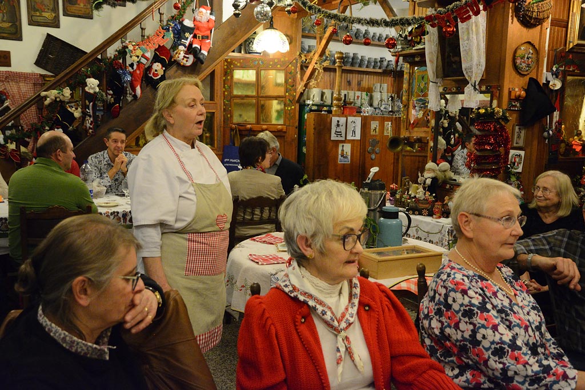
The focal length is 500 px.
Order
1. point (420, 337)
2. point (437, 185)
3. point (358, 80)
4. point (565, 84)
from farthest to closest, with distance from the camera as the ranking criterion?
point (358, 80)
point (565, 84)
point (437, 185)
point (420, 337)

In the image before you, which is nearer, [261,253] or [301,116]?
[261,253]

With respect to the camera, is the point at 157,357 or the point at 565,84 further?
the point at 565,84

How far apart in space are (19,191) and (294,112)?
585 cm

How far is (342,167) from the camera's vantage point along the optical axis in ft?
30.0

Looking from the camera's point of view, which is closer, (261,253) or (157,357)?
(157,357)

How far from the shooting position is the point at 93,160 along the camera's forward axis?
5020 millimetres

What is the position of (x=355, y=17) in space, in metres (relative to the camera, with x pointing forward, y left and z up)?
(4.23, -0.53, 1.50)

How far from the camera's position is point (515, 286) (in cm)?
202

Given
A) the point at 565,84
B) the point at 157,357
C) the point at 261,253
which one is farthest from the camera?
the point at 565,84

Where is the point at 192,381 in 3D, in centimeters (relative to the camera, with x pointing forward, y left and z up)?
(145, 29, -54)

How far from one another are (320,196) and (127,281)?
0.66 meters

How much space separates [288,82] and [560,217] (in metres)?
6.10

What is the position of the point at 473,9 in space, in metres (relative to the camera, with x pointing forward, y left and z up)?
(3.85, -1.39, 1.43)

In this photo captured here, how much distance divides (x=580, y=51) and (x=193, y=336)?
20.7 feet

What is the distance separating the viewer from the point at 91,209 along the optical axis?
3467 mm

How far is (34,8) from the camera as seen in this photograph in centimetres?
756

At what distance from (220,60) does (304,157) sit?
2317 millimetres

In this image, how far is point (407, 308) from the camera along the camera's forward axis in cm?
405

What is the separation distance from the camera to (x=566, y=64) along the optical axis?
20.1 ft

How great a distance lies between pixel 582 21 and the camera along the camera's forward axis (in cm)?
599

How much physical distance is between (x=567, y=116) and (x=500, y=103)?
1.77 metres

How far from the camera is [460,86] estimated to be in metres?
5.45
